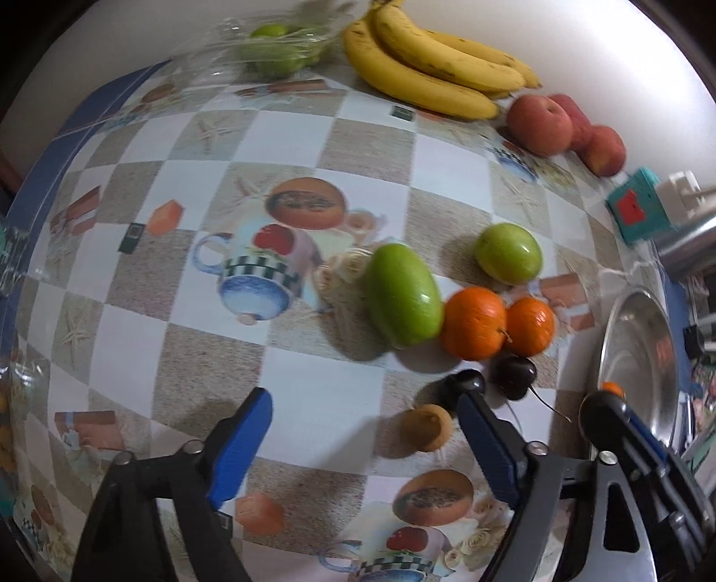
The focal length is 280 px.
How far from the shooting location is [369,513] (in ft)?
0.420

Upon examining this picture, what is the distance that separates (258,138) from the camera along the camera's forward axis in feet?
0.557

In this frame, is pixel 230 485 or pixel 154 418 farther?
pixel 154 418

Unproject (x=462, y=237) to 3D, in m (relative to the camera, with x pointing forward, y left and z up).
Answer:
(0.174, -0.068, 0.053)

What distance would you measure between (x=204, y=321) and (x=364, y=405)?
0.103 meters

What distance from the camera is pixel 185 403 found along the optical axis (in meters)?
0.127

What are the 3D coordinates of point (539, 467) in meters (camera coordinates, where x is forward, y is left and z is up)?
(0.054, -0.047, -0.040)

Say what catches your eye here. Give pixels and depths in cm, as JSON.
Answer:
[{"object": "brown longan", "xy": [428, 428], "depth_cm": 12.3}]

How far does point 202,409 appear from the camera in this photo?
0.422 feet

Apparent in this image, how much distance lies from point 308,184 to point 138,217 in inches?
5.30

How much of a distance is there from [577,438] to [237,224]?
0.298 m

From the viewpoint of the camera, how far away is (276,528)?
0.118 meters

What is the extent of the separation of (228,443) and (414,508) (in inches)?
4.74

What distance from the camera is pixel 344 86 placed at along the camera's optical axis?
20.1cm

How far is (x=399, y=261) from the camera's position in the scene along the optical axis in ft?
0.428

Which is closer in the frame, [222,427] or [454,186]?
[222,427]

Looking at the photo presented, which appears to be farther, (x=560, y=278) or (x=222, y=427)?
(x=560, y=278)

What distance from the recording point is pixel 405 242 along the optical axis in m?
0.168
